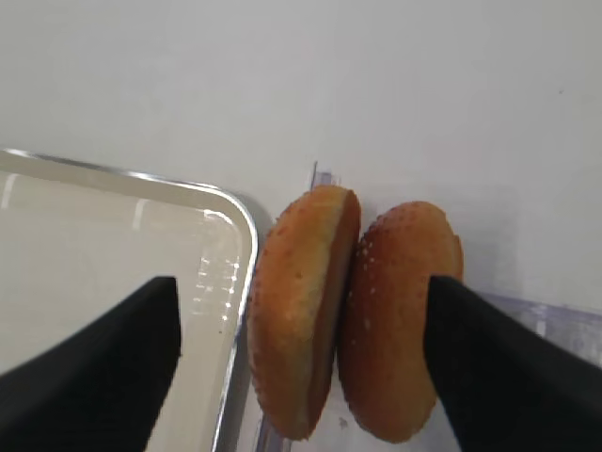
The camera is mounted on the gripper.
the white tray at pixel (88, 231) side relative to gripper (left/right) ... Left
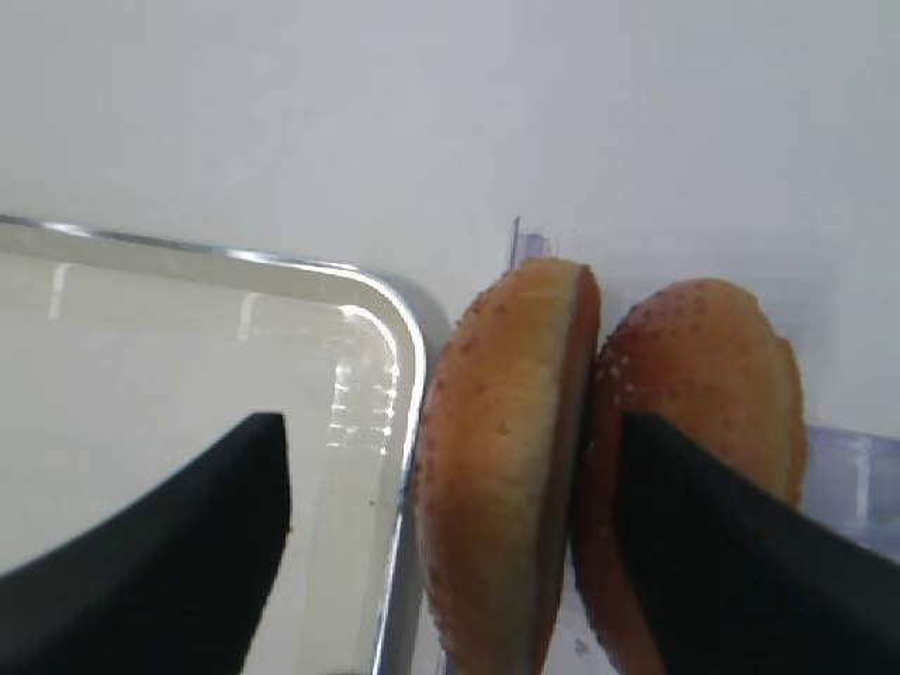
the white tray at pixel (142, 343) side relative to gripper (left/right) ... Left
